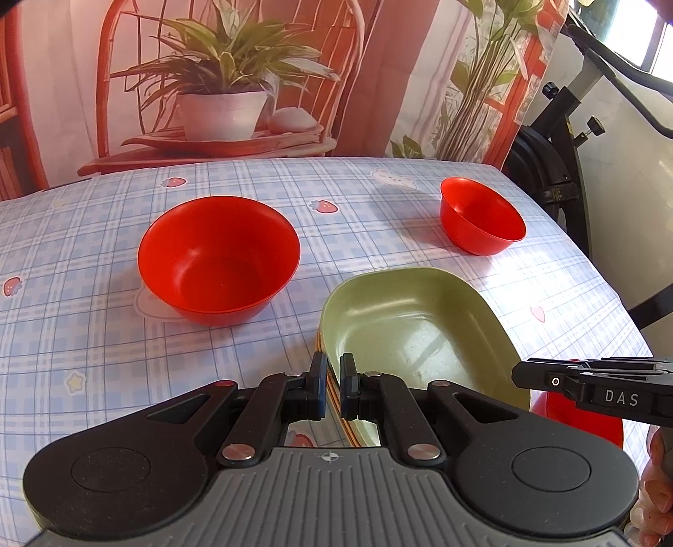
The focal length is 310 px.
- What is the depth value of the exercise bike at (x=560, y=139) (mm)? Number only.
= 619
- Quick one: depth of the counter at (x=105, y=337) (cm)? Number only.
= 19.1
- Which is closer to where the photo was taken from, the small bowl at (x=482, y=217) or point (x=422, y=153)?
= small bowl at (x=482, y=217)
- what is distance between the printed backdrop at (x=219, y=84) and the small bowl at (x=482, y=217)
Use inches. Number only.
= 16.3
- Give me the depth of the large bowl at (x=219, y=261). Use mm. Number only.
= 248
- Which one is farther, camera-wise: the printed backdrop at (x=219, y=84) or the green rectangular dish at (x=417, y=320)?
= printed backdrop
